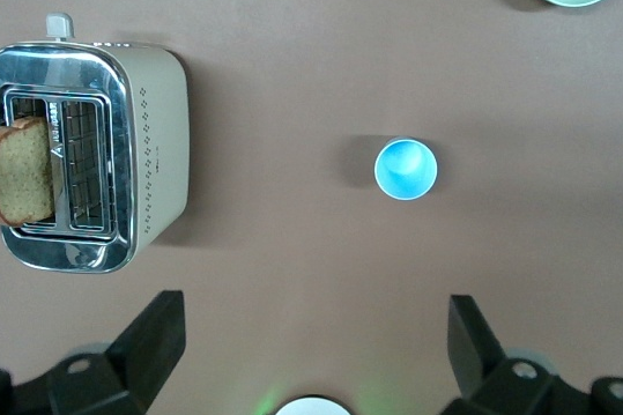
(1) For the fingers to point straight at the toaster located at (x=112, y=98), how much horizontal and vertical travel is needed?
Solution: 22.8 centimetres to the left, 8.8 centimetres up
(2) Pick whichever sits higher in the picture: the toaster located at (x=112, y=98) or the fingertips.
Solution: The toaster located at (x=112, y=98)
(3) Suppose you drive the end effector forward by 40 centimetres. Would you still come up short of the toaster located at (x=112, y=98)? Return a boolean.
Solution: False
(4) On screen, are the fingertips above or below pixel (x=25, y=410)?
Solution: Above
